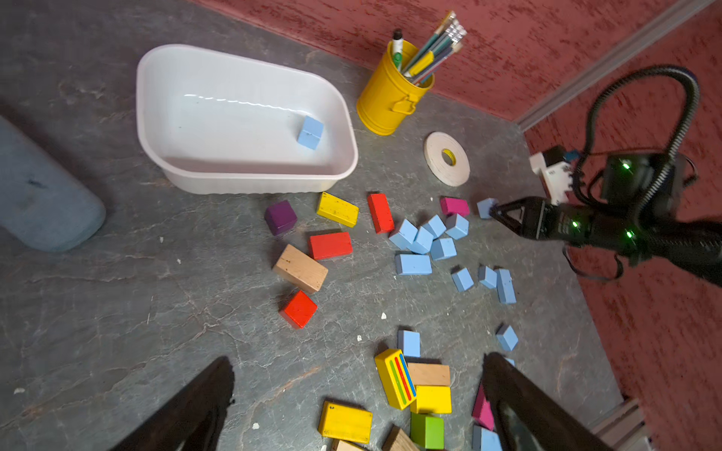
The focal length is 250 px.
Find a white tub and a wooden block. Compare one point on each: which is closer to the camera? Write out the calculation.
White tub: pixel (224, 107), depth ≈ 36.0 cm
Wooden block: pixel (297, 267), depth ≈ 30.4 cm
Depths: 30.4 < 36.0
Closer to the camera: wooden block
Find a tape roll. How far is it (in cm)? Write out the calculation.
Location: (440, 146)
Edge pixels: (430, 133), (462, 183)
Apparent span = √((462 − 430)² + (183 − 133)²) = 59 px
Physical span ≈ 12.3 cm
Distance = focal length × physical span / apparent span = 250 × 12.3 / 59 = 52.1 cm
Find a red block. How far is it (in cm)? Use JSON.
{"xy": [332, 245], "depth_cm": 35.1}
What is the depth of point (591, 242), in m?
0.366
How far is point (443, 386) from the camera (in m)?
0.360
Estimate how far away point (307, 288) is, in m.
0.312
